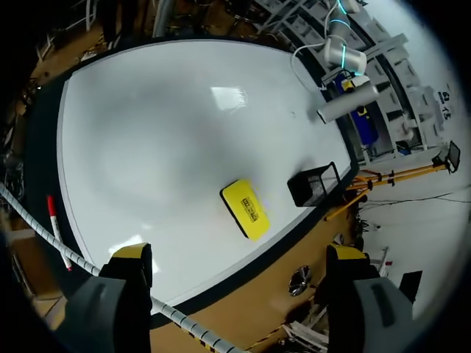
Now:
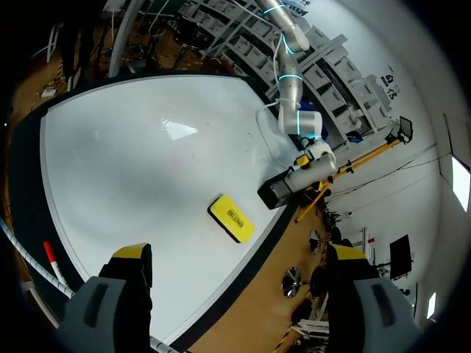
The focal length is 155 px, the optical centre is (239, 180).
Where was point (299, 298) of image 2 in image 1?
[302, 299]
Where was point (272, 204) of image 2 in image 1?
[301, 201]
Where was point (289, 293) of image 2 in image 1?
[294, 290]
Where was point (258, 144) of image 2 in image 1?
[302, 128]
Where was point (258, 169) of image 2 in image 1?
[295, 155]
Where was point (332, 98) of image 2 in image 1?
[388, 99]
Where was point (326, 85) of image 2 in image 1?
[384, 84]
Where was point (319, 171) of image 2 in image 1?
moved
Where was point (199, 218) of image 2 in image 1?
[211, 202]
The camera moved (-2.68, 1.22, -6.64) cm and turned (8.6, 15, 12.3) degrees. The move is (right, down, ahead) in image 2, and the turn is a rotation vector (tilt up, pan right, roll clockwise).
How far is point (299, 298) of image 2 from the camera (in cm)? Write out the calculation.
Same point in image 1: (302, 299)
Lens distortion: too large to triangulate
Depth ≈ 137.2 cm
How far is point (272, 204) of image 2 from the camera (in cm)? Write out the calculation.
Same point in image 1: (301, 201)
Lens distortion: small
Corrected for the turn = (301, 201) rotated by (-8.6, -15, -12.3) degrees = (264, 214)
Parallax in y = 214 − 204 = 10 px
Pixels from centre = 214 − 180 = 34 px
Depth = (focal length × move down − pixels from centre × move ahead) / parallax = (155 × 1.22 − 34 × (-6.64)) / 10 = (189.1 − (-225.76)) / 10 = 414.86 / 10 = 41.5 cm
